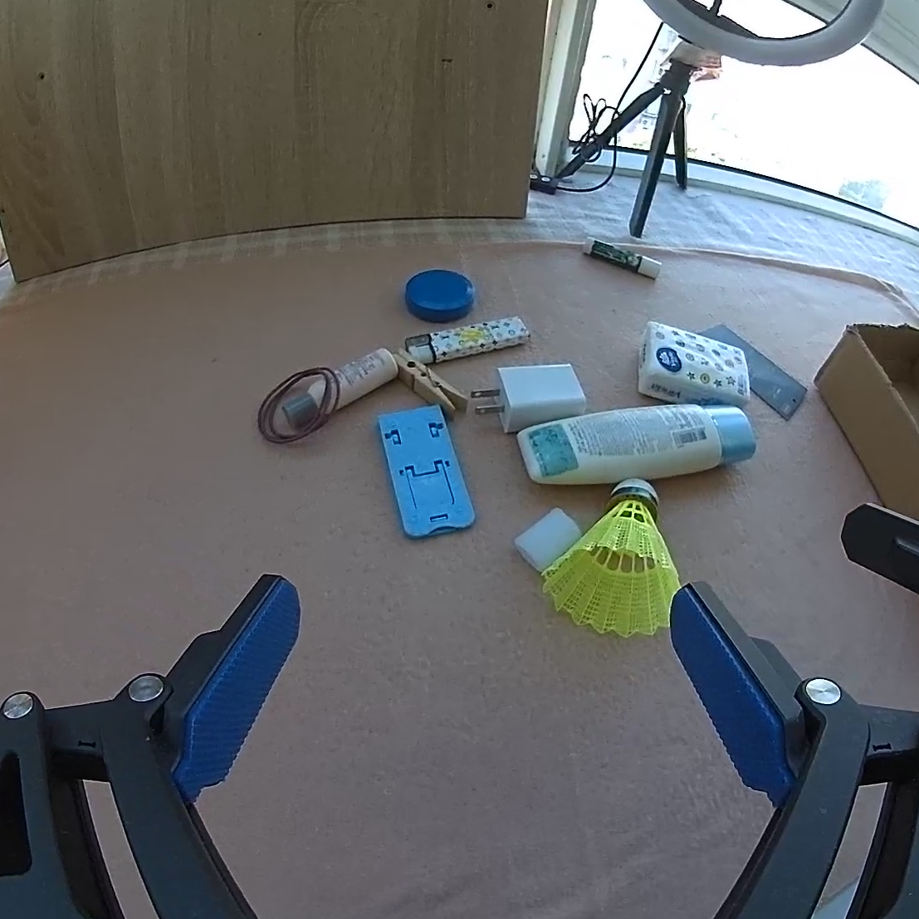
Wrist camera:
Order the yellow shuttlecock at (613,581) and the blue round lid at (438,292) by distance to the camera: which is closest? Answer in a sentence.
Comparing the yellow shuttlecock at (613,581) and the blue round lid at (438,292), the smaller distance from the camera belongs to the yellow shuttlecock.
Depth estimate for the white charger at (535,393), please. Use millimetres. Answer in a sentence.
In camera coordinates, the white charger at (535,393) has a depth of 290 millimetres.
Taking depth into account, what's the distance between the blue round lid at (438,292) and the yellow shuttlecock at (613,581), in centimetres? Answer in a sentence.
The actual distance between the blue round lid at (438,292) and the yellow shuttlecock at (613,581) is close to 23.5 centimetres.
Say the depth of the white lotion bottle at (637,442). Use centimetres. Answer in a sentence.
The camera is separated from the white lotion bottle at (637,442) by 27.0 centimetres.
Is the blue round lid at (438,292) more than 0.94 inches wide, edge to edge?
Yes
